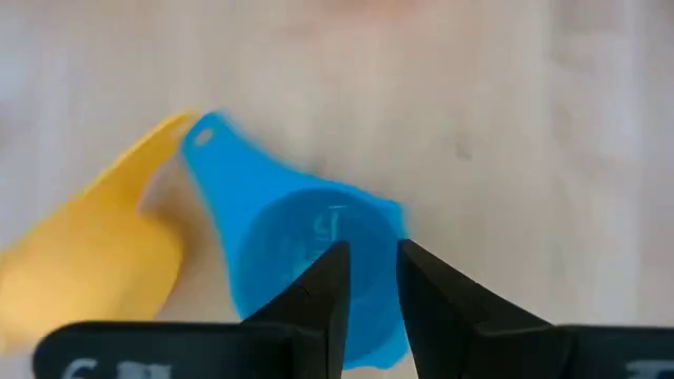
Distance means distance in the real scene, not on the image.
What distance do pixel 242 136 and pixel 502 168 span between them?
0.158 metres

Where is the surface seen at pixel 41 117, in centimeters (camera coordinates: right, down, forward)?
(-19.9, -5.1, 22.5)

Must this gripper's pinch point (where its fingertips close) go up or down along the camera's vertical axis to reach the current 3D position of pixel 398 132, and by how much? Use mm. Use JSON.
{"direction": "up", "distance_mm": 56}

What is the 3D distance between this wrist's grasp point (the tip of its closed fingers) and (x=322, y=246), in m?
0.052

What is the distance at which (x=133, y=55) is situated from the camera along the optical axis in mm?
220

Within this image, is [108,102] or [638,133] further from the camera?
[108,102]

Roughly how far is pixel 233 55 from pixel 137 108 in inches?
2.83

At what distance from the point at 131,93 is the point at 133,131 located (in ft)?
0.082

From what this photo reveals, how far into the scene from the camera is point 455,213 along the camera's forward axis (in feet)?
0.657

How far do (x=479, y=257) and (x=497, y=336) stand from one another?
16.1 cm

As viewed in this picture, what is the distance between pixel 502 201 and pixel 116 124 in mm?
247

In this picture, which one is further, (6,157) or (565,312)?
(6,157)

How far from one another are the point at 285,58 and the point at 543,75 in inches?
6.07

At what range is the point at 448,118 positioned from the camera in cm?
20.2

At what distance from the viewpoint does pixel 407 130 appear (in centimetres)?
20.4

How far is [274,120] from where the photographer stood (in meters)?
0.211

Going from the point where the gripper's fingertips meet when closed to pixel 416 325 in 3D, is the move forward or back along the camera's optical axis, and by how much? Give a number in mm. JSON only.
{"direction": "back", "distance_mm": 25}

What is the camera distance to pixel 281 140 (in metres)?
0.210

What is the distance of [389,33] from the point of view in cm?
20.6

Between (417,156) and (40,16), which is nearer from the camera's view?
(417,156)

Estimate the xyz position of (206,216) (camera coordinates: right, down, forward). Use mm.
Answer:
(-83, 14, 213)

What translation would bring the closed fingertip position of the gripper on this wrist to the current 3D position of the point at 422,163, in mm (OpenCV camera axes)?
(39, -37, 93)

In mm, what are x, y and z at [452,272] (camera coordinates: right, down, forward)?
(27, 19, 81)

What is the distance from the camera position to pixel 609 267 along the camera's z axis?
19.3cm

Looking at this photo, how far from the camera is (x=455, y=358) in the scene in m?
0.063
